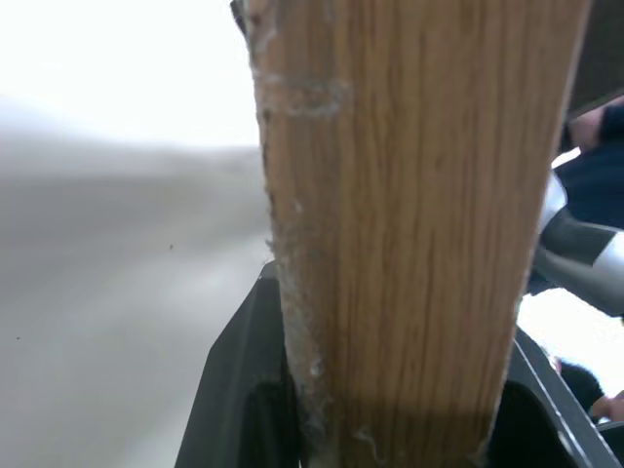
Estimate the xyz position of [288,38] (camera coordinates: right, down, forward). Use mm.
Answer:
(-3, -24, 47)

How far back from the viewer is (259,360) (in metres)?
0.06

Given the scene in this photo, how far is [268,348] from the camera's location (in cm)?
6.4

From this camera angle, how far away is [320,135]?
51 mm

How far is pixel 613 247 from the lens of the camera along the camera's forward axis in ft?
0.98

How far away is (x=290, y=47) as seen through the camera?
4.7 centimetres

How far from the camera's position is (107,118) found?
182 millimetres

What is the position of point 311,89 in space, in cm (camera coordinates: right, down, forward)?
(0.0, -1.9, 4.9)

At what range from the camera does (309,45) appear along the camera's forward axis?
0.05 metres

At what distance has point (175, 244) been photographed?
194 millimetres

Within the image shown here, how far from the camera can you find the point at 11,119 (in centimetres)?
14.4
